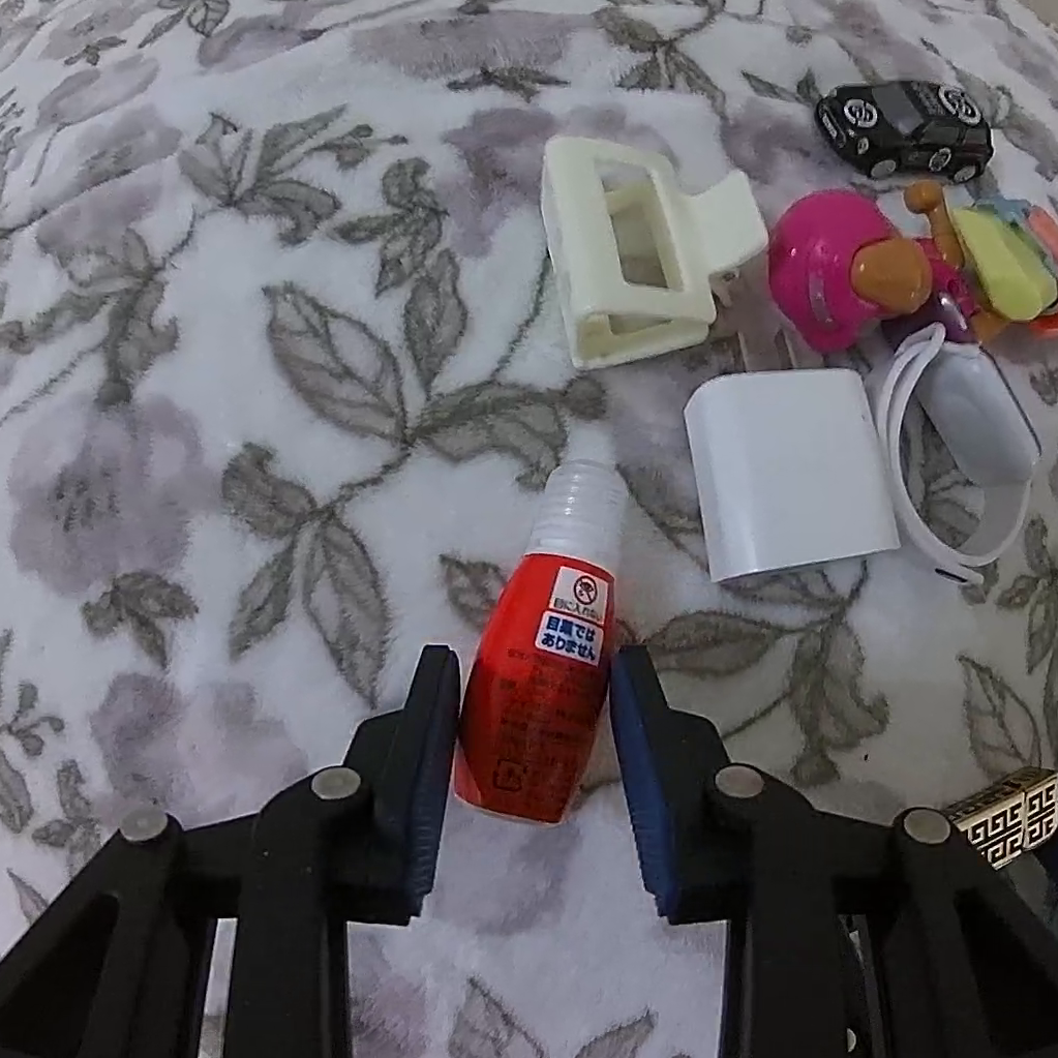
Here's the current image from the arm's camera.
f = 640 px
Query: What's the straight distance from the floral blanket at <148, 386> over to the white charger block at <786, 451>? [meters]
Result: Somewhere around 0.162 meters.
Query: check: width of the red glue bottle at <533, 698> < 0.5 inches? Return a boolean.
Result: False
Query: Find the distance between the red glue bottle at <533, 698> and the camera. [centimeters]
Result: The red glue bottle at <533, 698> sits about 10.9 centimeters away.
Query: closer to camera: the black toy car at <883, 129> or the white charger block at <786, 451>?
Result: The white charger block.
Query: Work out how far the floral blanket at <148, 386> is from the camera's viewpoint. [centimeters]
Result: The floral blanket at <148, 386> sits about 15.1 centimeters away.
